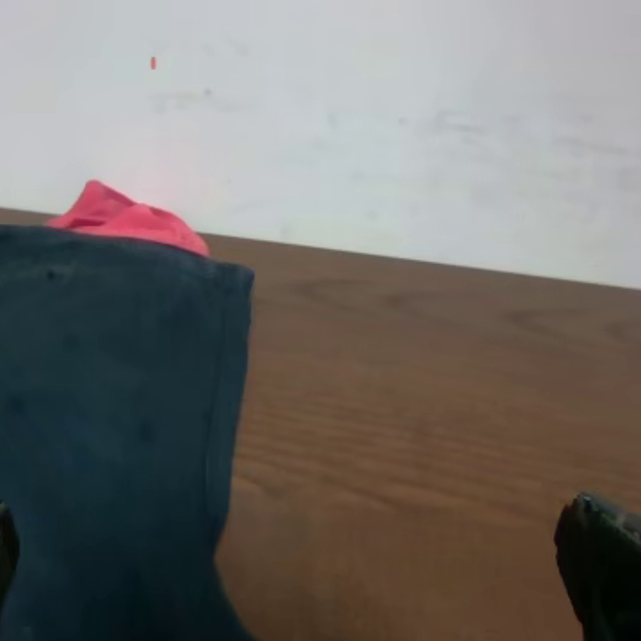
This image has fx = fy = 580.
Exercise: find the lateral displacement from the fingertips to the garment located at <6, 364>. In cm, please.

Maybe 14.8 cm left.

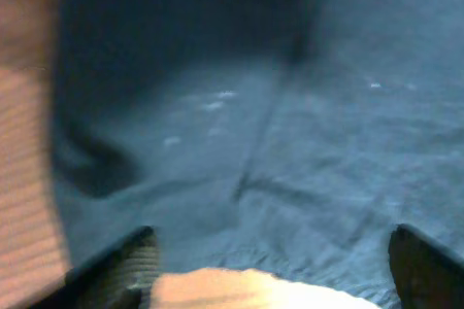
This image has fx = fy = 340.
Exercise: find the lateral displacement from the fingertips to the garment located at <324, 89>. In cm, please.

Maybe 1.9 cm right.

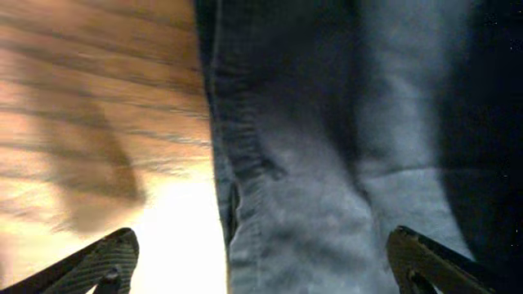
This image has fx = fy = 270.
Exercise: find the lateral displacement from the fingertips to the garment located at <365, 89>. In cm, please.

Maybe 4.8 cm right.

